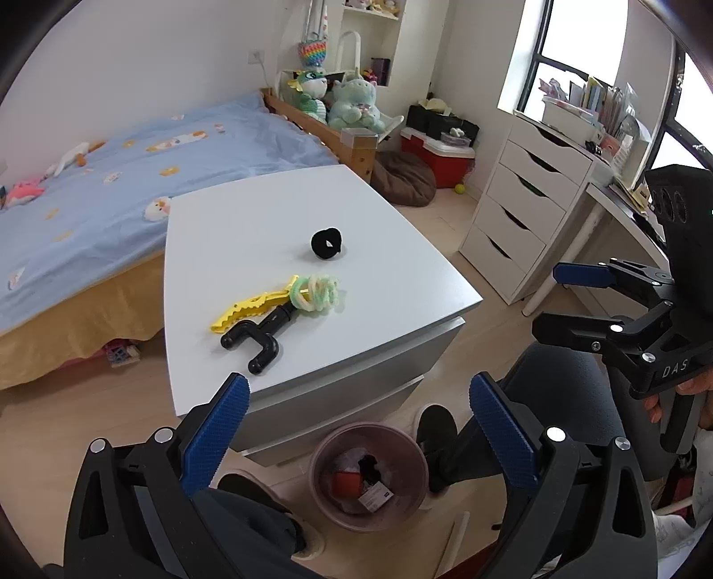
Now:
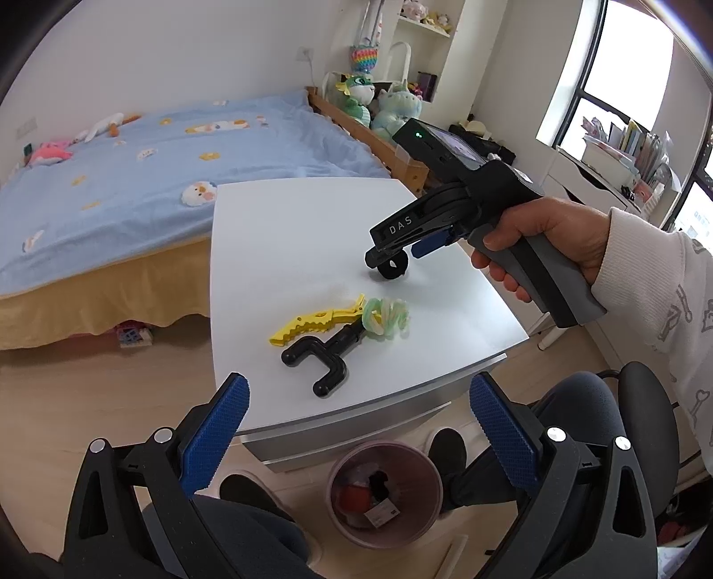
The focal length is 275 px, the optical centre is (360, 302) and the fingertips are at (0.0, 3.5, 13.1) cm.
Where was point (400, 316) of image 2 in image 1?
[328, 291]
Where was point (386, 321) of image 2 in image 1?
[314, 297]
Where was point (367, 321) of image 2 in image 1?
[295, 300]
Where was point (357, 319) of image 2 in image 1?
[288, 299]
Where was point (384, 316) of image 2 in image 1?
[311, 293]
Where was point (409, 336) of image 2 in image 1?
[344, 309]
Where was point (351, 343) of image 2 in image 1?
[284, 322]
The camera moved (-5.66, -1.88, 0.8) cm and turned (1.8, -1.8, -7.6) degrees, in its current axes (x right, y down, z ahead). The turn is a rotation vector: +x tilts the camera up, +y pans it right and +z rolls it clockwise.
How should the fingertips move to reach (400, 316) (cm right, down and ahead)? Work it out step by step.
In image 1: (328, 291)
Lens distortion: small
Without the rotation = (328, 291) rotated by (-1.8, 1.8, 7.6) degrees = (338, 296)
Disparity in x = 338 − 400 = -62 px
Pixels from centre = 338 − 360 = -22 px
Depth = (focal length × move right − pixels from centre × move ahead) / disparity = (275 × (-5.66) − (-22) × 0.8) / (-62) = (-1556.5 − (-17.6)) / (-62) = -1538.9 / (-62) = 24.8 cm
Right of the camera = (x − centre x) × depth / focal length = (400 − 360) × 24.8 / 275 = 3.6 cm
Down from the camera = (y − centre y) × depth / focal length = (316 − 302) × 24.8 / 275 = 1.3 cm
From the fingertips = (right, down, depth) − fingertips = (3.6, 1.3, 24.8) − (0.0, 3.5, 13.1) = (3.6, -2.2, 11.7) cm
Is that point where the fingertips would close? no
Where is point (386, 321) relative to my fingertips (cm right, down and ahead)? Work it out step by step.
In image 1: (314, 297)
Lens distortion: small
Without the rotation = (314, 297) rotated by (-1.8, 1.8, 7.6) degrees = (323, 300)
Disparity in x = 323 − 386 = -63 px
Pixels from centre = 323 − 360 = -37 px
Depth = (focal length × move right − pixels from centre × move ahead) / disparity = (275 × (-5.66) − (-37) × 0.8) / (-63) = (-1556.5 − (-29.6)) / (-63) = -1526.9 / (-63) = 24.2 cm
Right of the camera = (x − centre x) × depth / focal length = (386 − 360) × 24.2 / 275 = 2.3 cm
Down from the camera = (y − centre y) × depth / focal length = (321 − 302) × 24.2 / 275 = 1.7 cm
From the fingertips = (right, down, depth) − fingertips = (2.3, 1.7, 24.2) − (0.0, 3.5, 13.1) = (2.3, -1.8, 11.1) cm
Is that point where the fingertips would close? no
